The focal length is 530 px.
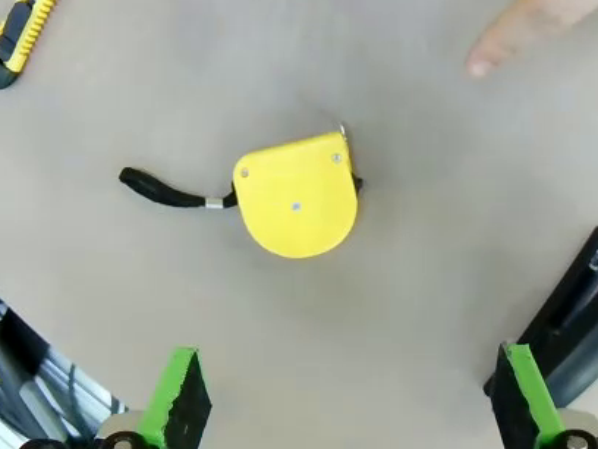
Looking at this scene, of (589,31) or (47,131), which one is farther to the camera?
(47,131)

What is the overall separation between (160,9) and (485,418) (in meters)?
0.308

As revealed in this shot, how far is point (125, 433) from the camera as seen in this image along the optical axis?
3.92 inches

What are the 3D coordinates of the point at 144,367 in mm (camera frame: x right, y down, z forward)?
(-100, 92, 325)

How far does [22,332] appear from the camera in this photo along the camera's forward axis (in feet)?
1.617

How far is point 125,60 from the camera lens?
27.0cm

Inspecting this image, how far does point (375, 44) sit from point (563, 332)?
0.177 meters

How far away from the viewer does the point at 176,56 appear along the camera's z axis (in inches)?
10.48

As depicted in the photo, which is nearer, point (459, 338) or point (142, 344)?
point (459, 338)

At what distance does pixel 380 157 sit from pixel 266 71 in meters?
0.074

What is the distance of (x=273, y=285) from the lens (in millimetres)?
296

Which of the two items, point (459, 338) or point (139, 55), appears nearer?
point (139, 55)

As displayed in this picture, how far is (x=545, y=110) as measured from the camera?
0.819ft

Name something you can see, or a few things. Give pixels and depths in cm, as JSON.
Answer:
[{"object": "tape measure", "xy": [296, 194], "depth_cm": 25.7}]

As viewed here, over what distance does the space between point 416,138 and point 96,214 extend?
0.187 m

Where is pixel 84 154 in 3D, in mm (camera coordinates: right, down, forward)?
(-125, -38, 289)

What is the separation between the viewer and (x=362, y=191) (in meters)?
0.274

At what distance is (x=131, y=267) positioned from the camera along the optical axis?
30.5 cm
